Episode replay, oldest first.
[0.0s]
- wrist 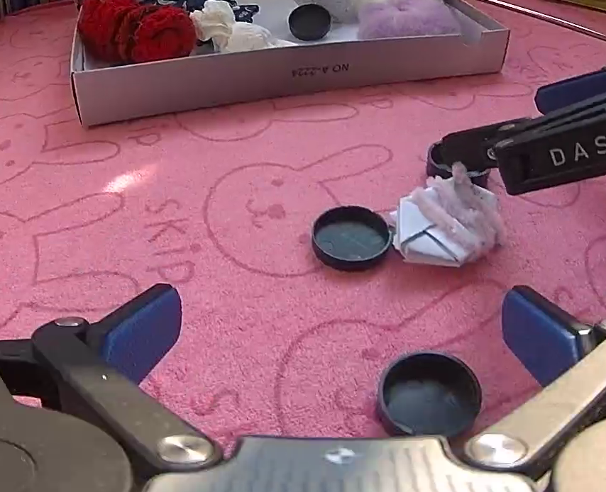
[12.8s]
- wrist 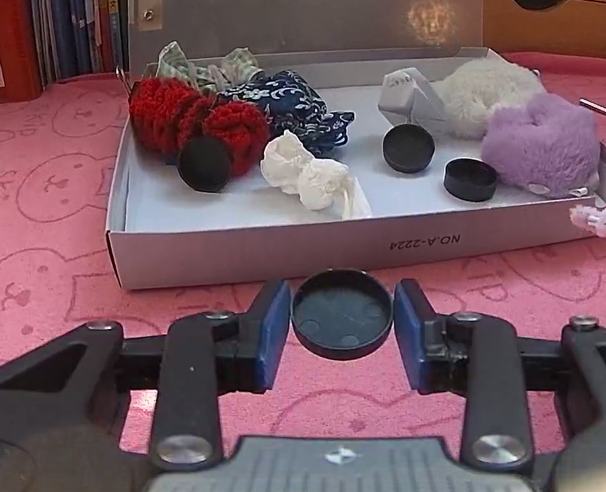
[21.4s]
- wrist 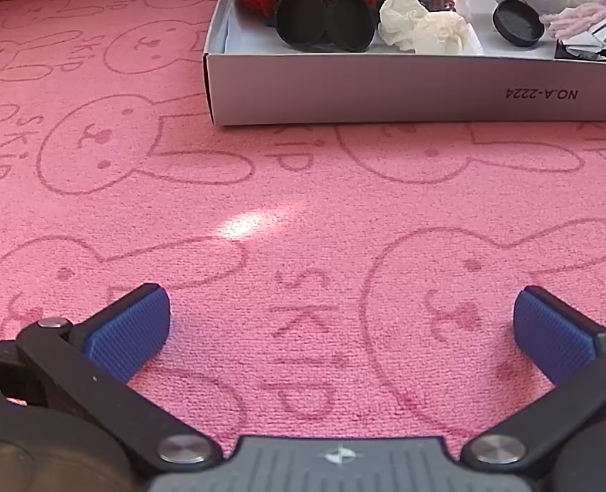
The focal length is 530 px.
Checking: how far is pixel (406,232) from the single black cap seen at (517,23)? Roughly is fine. Pixel (406,232) and the single black cap seen at (517,23) sit about 19 centimetres from each other.
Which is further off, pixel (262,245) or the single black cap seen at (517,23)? Between pixel (262,245) and the single black cap seen at (517,23), the greater distance from the camera belongs to the single black cap seen at (517,23).
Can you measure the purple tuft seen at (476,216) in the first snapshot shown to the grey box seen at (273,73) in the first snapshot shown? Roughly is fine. Between the purple tuft seen at (476,216) in the first snapshot shown and the grey box seen at (273,73) in the first snapshot shown, the distance is 15 centimetres.
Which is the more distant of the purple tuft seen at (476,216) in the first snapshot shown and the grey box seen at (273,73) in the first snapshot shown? Between the purple tuft seen at (476,216) in the first snapshot shown and the grey box seen at (273,73) in the first snapshot shown, the object deeper in the scene is the grey box.
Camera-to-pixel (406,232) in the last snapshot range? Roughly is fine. The distance between the lens and pixel (406,232) in the last snapshot is 18 centimetres.
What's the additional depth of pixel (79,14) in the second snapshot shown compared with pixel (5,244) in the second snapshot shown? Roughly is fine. Measured from the camera, pixel (79,14) in the second snapshot shown sits behind pixel (5,244) in the second snapshot shown by 13 centimetres.
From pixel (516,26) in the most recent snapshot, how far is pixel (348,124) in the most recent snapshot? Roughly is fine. Pixel (348,124) in the most recent snapshot lies at a distance from pixel (516,26) in the most recent snapshot of about 14 centimetres.
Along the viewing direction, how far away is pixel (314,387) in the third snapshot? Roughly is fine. The range from the camera to pixel (314,387) in the third snapshot is 14 centimetres.
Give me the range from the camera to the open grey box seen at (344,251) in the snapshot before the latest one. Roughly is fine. The range from the camera to the open grey box seen at (344,251) in the snapshot before the latest one is 25 centimetres.
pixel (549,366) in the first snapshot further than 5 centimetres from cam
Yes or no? Yes
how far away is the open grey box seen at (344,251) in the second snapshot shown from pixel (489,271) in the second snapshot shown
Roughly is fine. The distance of pixel (489,271) in the second snapshot shown from the open grey box seen at (344,251) in the second snapshot shown is about 8 centimetres.
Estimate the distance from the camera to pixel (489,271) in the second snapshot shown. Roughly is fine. From the lens, pixel (489,271) in the second snapshot shown is about 26 centimetres away.
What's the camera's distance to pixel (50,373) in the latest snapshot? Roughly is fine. The camera's distance to pixel (50,373) in the latest snapshot comes out to 8 centimetres.
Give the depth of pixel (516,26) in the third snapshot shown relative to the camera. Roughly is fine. The camera is separated from pixel (516,26) in the third snapshot shown by 28 centimetres.
